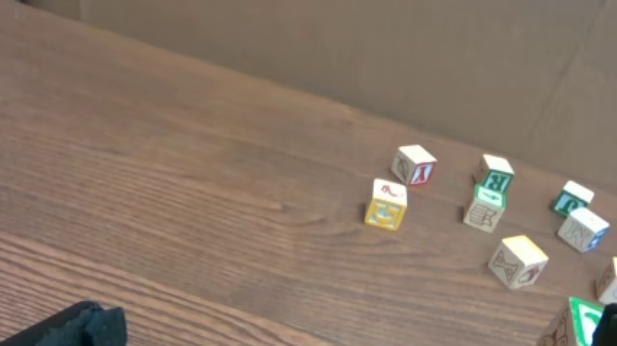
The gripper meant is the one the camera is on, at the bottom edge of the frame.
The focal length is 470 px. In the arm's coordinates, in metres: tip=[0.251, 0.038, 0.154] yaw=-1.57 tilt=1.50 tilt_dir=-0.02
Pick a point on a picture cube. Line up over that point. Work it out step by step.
Picture cube: at (414, 162)
Spot straight below the gripper: below the picture
Gap right in the picture ≈ 0.114 m
Gap up in the picture ≈ 0.345 m
Picture right, in the arm's axes = (cos(yaw), sin(yaw)) = (cos(-1.57), sin(-1.57)) = (0.001, -1.000)
Picture up, in the arm's axes = (-sin(yaw), cos(yaw)) = (1.000, 0.001)
Move = gap right * picture right + gap up * picture up = 0.114 * (0.001, -1.000) + 0.345 * (1.000, 0.001) = (0.345, -0.114) m
Goal = tip + move = (0.251, 0.038) + (0.345, -0.114) = (0.596, -0.076) m
Length of the move = sqrt(0.345^2 + (-0.114)^2) = 0.363 m
Lined up before the move (within 0.02 m)? 0.363 >= 0.02, so no
